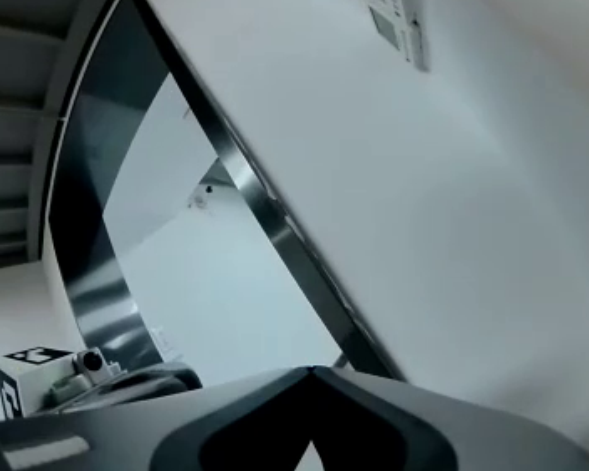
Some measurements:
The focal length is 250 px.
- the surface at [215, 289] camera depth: 261.5 cm.
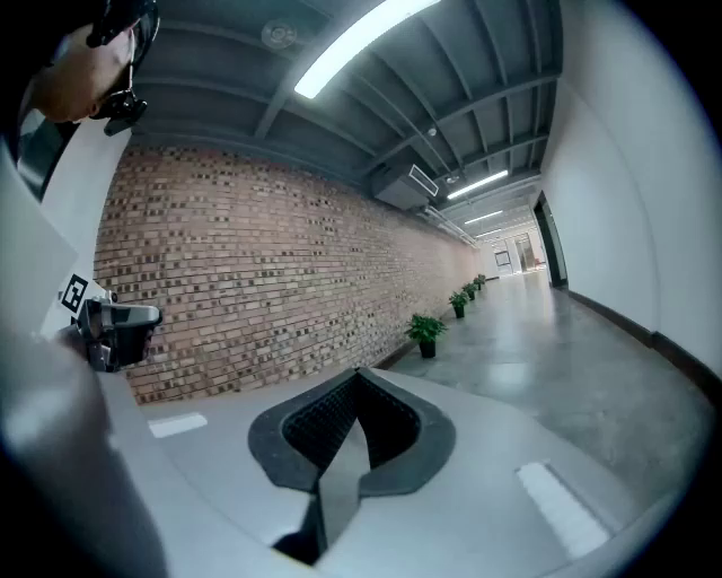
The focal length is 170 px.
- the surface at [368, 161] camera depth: 218.8 cm.
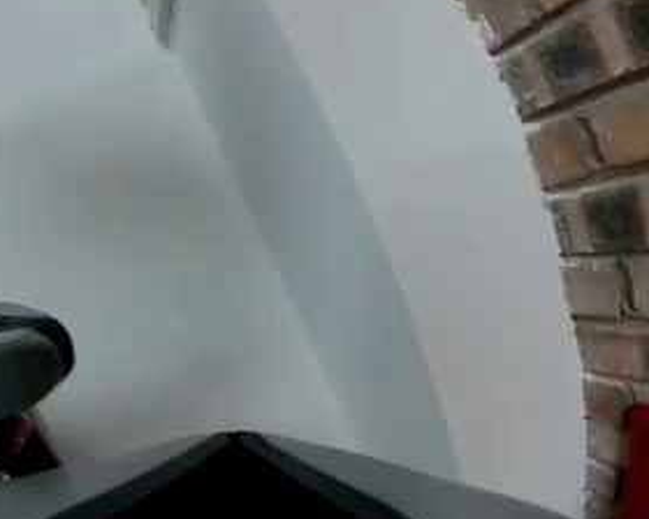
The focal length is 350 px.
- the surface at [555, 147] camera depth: 26.6 cm.
